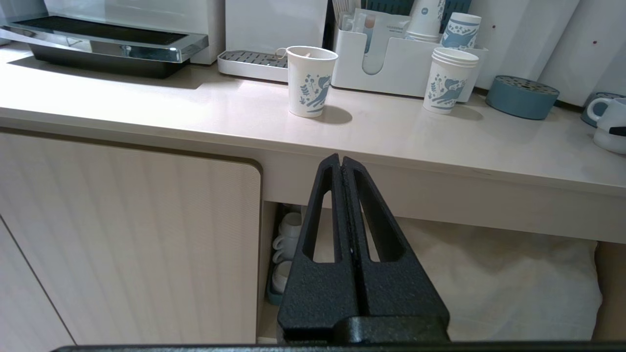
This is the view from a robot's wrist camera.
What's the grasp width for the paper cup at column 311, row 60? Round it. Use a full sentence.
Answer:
To fit around the paper cup at column 311, row 60, the fingers should spread 6 cm.
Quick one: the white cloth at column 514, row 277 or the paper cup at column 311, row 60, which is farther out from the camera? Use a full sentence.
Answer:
Comparing the paper cup at column 311, row 60 with the white cloth at column 514, row 277, the object at greater depth is the white cloth.
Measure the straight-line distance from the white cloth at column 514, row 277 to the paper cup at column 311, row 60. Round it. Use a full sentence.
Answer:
Going straight from the white cloth at column 514, row 277 to the paper cup at column 311, row 60 covers 63 cm.
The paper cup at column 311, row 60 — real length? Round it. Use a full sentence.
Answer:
The longest measurement of the paper cup at column 311, row 60 is around 11 cm.
